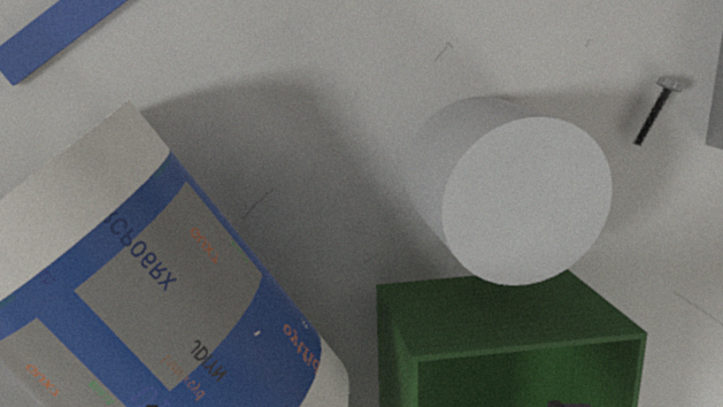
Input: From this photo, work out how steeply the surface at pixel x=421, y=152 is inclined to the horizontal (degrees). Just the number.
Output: 90
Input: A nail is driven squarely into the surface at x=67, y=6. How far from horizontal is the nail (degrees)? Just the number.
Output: 90
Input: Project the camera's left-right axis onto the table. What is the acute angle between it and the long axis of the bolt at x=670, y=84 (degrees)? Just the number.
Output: 67
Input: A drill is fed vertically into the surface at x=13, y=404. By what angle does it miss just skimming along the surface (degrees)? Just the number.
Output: 90
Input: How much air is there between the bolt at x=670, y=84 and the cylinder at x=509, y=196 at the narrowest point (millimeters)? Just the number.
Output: 26
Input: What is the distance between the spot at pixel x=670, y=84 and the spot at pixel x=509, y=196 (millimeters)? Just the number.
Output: 70
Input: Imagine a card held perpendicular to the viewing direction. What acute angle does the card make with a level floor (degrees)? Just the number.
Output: 19
